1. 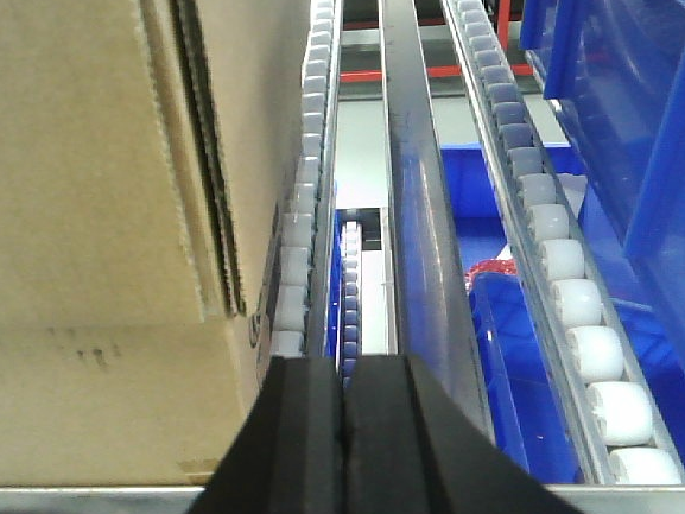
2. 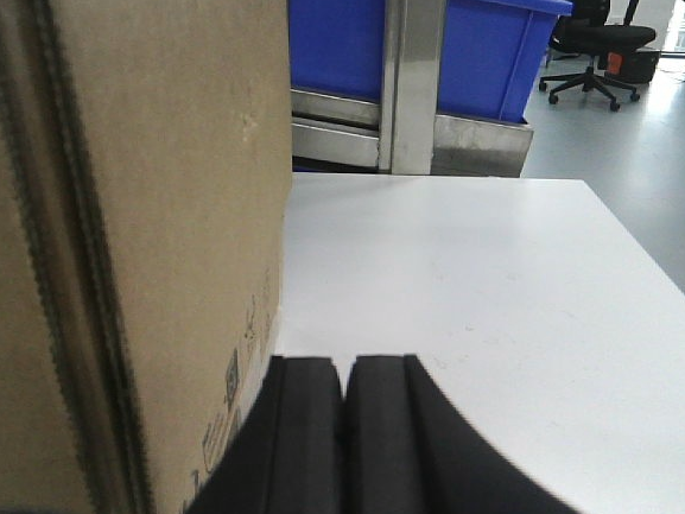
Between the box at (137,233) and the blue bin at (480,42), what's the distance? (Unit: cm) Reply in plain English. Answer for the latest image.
63.0 centimeters
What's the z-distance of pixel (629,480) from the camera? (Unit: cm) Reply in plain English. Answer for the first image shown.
I'd say 26.5 centimeters.
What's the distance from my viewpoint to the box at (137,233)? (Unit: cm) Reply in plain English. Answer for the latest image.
Around 11.8 centimeters.
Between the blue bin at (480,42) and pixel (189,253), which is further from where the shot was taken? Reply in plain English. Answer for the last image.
I'd go with the blue bin at (480,42).
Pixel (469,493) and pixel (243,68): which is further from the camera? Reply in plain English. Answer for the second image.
The farther one is pixel (243,68).
